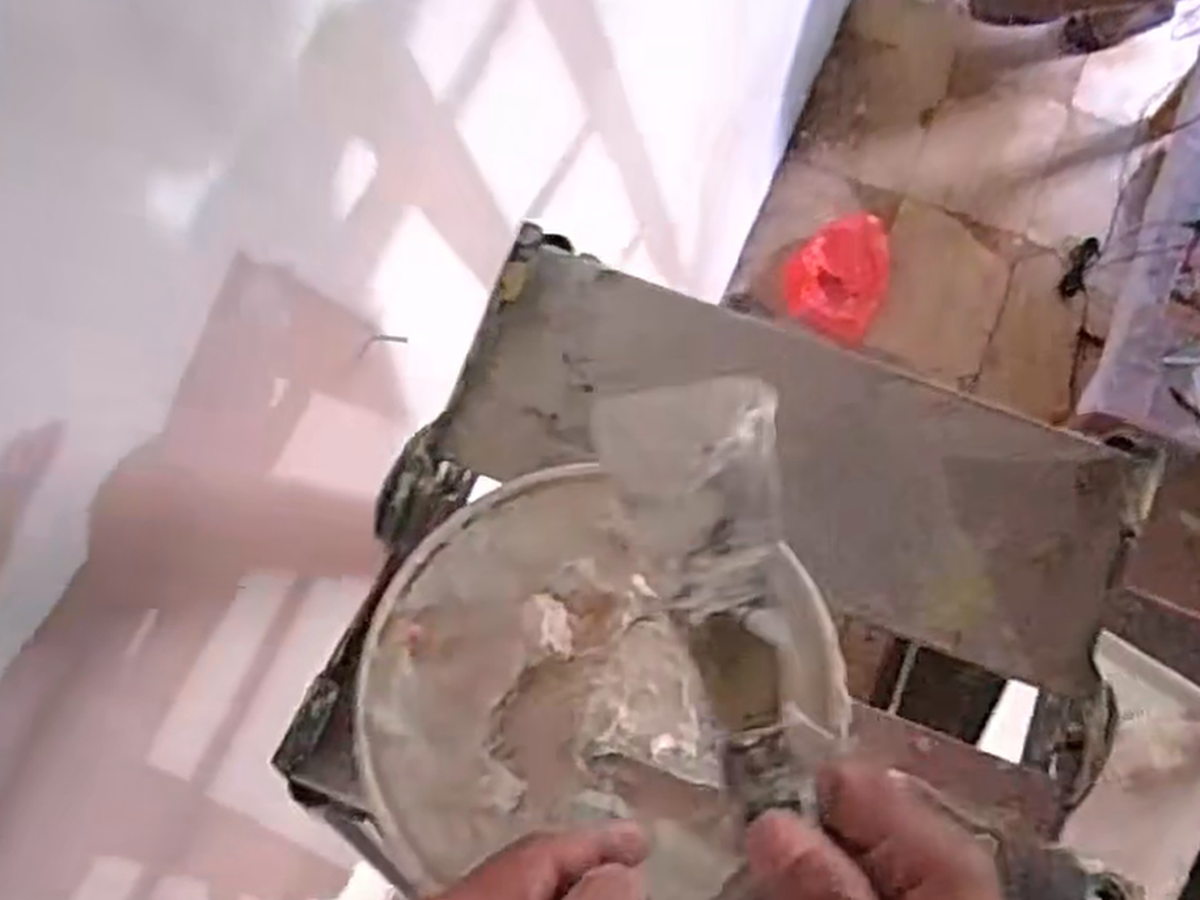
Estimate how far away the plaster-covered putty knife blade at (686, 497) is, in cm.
30.2
